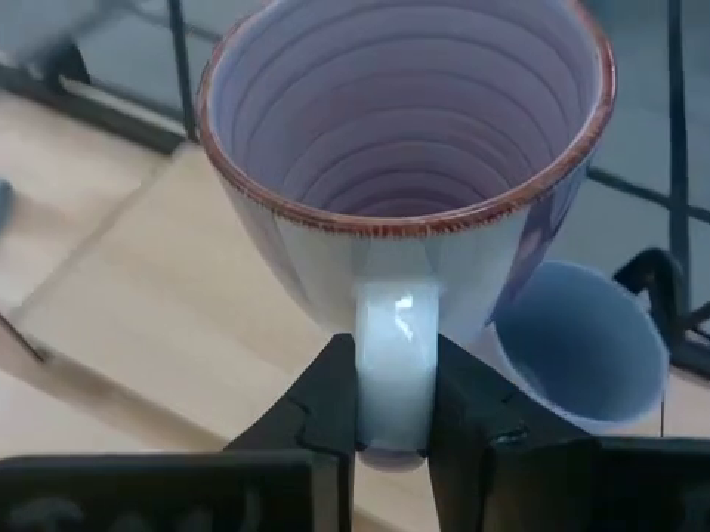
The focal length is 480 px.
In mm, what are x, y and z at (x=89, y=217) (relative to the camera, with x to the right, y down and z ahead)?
(-225, -41, 395)

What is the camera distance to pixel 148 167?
17.20 inches

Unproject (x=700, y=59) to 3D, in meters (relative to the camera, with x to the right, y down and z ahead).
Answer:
(1.781, -1.067, 2.552)

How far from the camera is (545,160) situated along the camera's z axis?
123 millimetres

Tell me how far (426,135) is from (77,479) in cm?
13.1

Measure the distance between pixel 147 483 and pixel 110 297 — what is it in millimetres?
310

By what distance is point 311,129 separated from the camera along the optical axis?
138mm

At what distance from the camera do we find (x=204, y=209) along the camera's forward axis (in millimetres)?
363

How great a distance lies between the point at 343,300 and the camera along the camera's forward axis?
0.339ft

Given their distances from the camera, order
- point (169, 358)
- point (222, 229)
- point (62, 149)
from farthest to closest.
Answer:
1. point (62, 149)
2. point (222, 229)
3. point (169, 358)

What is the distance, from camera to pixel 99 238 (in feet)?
1.093

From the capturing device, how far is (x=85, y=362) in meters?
0.282

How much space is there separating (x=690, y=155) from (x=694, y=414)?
210.6 cm

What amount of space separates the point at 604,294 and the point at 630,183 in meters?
1.906

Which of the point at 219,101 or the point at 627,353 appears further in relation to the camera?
the point at 627,353

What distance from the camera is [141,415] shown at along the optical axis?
12.31 inches

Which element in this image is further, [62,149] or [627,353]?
[62,149]
